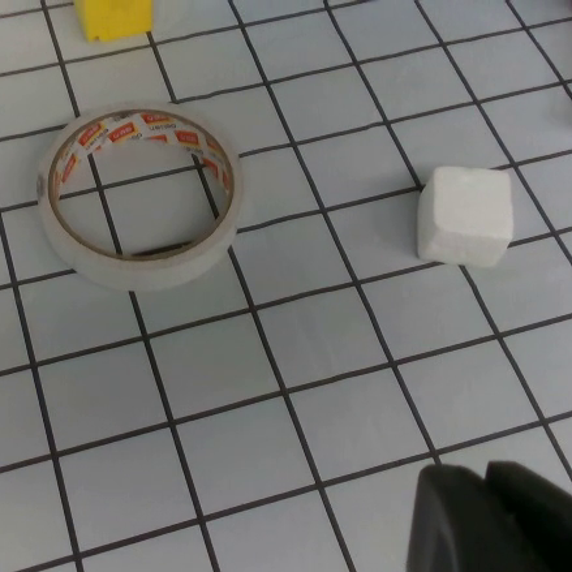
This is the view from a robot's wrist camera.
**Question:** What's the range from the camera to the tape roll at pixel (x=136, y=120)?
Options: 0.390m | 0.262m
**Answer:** 0.390m

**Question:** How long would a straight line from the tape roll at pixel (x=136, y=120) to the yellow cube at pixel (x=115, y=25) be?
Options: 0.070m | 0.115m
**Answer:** 0.070m

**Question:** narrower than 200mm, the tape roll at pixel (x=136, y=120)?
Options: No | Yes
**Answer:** Yes

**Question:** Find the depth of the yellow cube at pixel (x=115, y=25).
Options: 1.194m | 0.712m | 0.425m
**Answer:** 0.425m

